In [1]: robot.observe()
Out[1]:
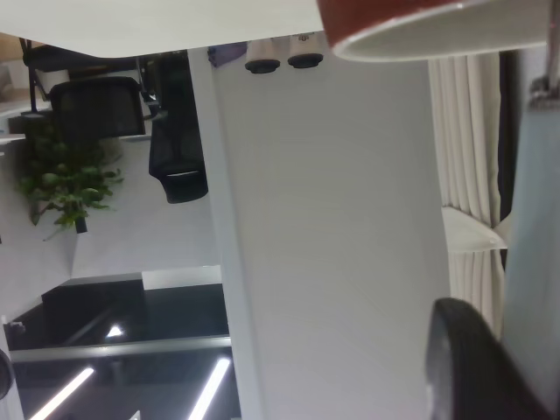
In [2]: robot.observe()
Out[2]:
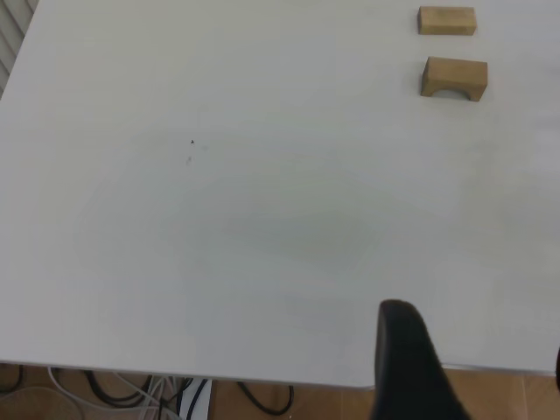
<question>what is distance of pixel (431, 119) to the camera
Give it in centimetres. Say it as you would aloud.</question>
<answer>Fifty-five centimetres</answer>
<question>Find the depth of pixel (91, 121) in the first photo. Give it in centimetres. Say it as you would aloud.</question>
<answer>Three hundred thirty-three centimetres</answer>
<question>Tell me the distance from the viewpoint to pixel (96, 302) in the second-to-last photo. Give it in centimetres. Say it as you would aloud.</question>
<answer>Five hundred forty-eight centimetres</answer>
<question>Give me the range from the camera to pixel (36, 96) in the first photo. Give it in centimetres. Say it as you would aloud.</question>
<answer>Three hundred sixty-five centimetres</answer>
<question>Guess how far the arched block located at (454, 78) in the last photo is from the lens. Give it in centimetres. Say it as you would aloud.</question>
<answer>Fifty-four centimetres</answer>
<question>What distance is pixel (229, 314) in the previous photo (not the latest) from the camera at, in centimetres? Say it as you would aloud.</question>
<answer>One hundred sixty-five centimetres</answer>
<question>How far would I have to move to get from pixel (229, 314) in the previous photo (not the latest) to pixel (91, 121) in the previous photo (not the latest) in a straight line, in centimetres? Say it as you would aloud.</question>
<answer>Two hundred sixteen centimetres</answer>
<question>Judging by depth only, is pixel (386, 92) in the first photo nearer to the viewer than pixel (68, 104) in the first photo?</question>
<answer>Yes</answer>
